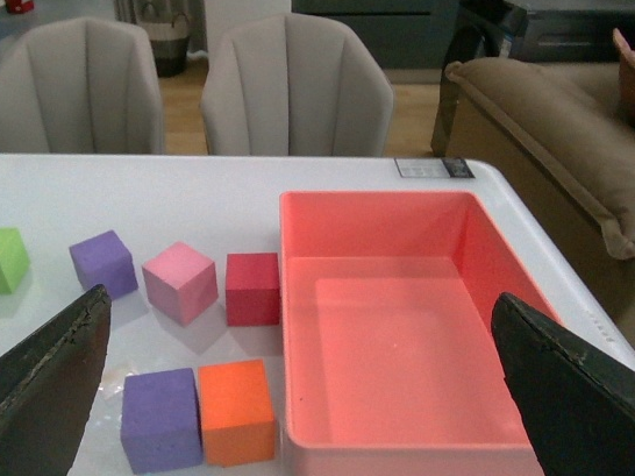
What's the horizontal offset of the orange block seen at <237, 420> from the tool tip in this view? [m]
About 0.029 m to the left.
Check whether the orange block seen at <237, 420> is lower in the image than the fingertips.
Yes.
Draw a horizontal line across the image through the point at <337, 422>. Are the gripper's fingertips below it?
No.
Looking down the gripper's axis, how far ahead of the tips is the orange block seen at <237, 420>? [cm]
I'd say 15.8 cm.
